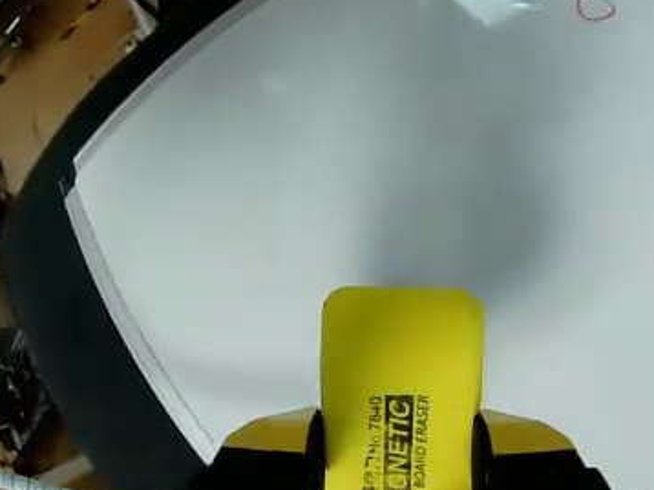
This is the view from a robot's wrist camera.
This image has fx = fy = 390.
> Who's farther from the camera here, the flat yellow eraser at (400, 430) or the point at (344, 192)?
point at (344, 192)
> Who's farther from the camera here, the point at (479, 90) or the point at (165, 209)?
point at (165, 209)
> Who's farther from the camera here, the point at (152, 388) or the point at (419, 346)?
point at (152, 388)
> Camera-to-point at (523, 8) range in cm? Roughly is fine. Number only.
19
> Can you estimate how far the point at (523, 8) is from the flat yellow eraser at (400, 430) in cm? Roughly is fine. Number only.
24
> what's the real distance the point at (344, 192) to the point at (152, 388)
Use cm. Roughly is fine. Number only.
17
